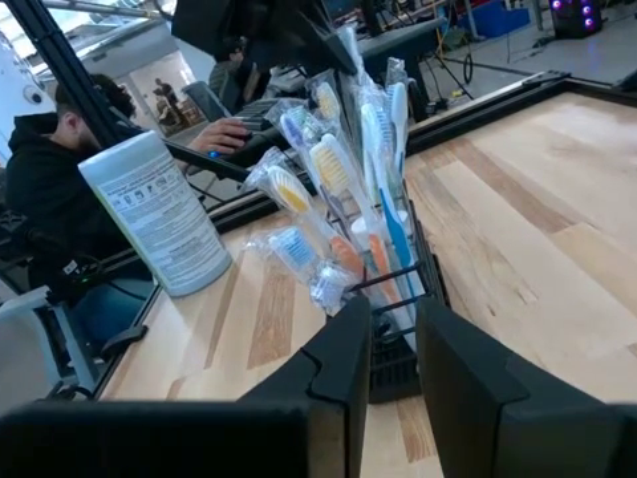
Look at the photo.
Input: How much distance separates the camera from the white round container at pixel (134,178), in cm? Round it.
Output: It's 53 centimetres away.
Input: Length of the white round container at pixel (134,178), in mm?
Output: Probably 213 millimetres.
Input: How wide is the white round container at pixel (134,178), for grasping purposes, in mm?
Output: It's about 103 millimetres across.
